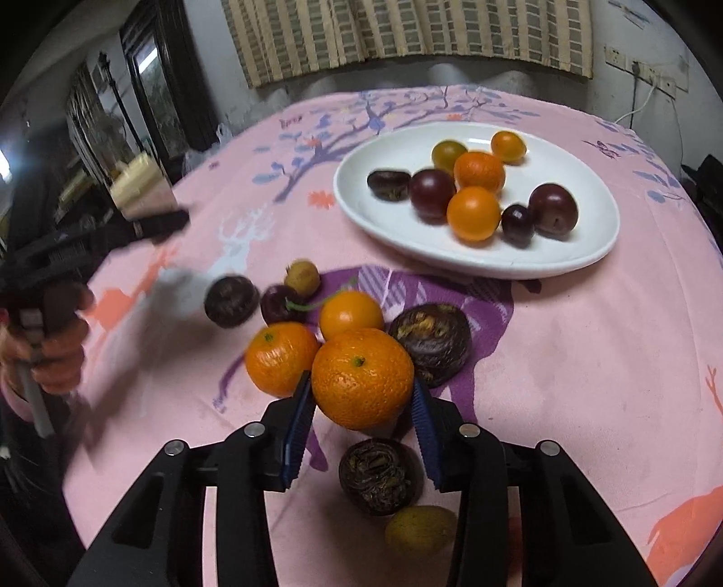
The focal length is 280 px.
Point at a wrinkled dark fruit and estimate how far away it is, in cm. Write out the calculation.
Pixel: (435, 335)
Edges: (415, 306), (459, 371)
Apparent size = sqrt((459 - 415)**2 + (371 - 306)**2) = 78 px
True size ~ 4.0 cm
Distance = focal length * true size / apparent size = 280 * 4.0 / 78 = 14.4 cm
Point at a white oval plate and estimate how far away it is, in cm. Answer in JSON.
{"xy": [395, 223], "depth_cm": 21.1}
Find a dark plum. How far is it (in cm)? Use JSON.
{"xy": [430, 188], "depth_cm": 18.1}
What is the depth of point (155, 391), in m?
0.167
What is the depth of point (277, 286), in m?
0.168
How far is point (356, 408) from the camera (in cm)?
10.5
